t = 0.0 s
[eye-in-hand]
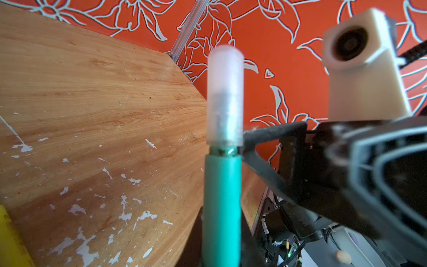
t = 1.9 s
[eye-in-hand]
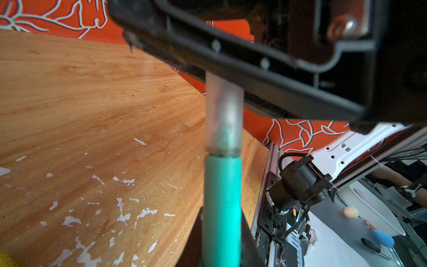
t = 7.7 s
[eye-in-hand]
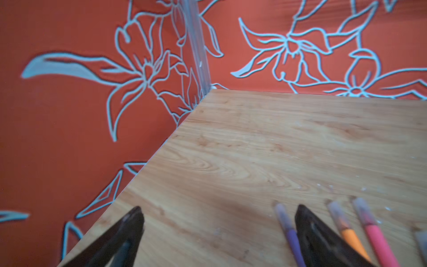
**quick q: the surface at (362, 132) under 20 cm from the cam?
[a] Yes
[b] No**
[b]

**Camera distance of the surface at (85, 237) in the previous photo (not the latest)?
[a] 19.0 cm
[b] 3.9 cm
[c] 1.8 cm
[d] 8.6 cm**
[a]

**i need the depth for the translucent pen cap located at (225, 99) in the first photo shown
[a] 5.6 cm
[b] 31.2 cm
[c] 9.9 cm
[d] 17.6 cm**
[a]

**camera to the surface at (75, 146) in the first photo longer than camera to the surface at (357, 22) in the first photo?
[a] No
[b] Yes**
[b]

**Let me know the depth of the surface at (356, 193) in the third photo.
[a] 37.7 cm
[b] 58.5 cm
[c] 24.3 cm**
[c]

